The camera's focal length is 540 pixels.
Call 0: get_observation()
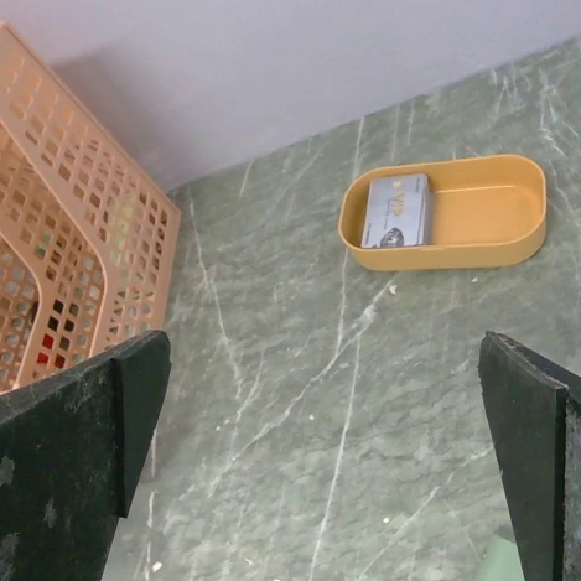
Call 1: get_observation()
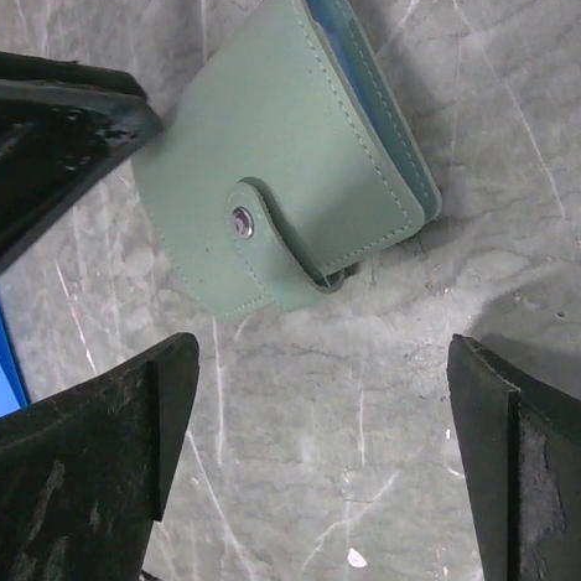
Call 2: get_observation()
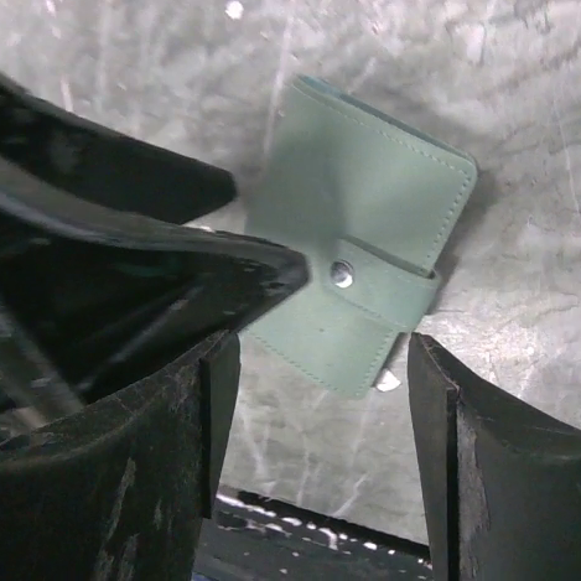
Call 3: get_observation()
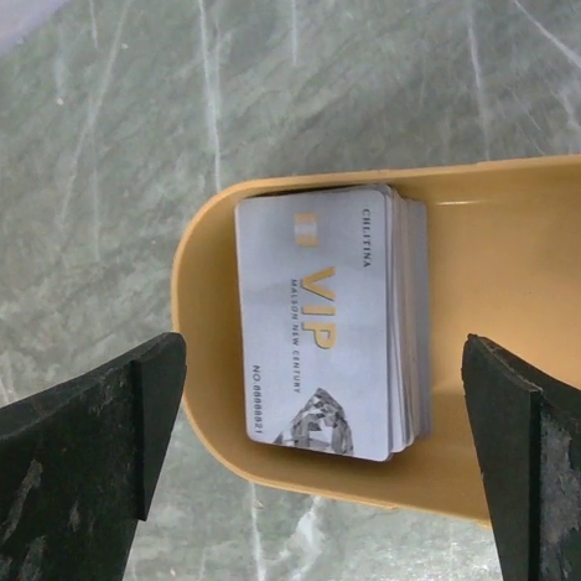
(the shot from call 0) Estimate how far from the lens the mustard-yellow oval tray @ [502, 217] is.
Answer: 51.1 cm
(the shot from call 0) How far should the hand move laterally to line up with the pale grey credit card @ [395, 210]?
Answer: 5.5 cm right
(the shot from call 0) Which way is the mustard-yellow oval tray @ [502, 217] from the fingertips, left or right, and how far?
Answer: 15.6 cm right
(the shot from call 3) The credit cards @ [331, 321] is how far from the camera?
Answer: 17.6 cm
